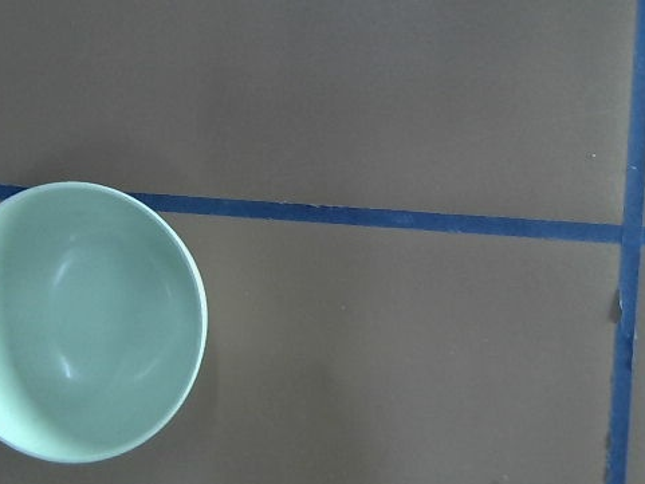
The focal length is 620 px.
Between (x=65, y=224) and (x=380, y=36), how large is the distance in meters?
0.20

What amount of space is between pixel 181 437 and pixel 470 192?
0.701 ft

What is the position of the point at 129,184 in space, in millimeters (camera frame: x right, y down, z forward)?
(-112, -33, 357)

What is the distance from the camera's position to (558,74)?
337mm

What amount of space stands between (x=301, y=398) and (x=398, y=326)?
0.07 metres

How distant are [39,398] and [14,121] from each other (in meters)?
0.16

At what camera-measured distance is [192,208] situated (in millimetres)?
354

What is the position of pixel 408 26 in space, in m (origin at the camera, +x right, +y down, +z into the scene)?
(0.048, -0.120, 0.342)

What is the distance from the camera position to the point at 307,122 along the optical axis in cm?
34.7

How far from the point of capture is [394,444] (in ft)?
1.14

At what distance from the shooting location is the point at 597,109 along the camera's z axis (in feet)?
1.10

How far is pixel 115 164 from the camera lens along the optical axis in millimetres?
357

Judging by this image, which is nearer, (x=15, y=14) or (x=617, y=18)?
(x=617, y=18)

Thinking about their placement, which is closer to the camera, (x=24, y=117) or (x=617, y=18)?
(x=617, y=18)

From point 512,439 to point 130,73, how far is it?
297mm

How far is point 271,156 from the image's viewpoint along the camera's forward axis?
349mm

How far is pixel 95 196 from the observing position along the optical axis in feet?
1.02

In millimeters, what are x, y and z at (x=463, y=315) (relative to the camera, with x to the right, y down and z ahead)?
(77, 40, 343)

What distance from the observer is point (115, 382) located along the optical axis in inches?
13.70

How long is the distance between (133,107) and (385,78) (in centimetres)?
14.6
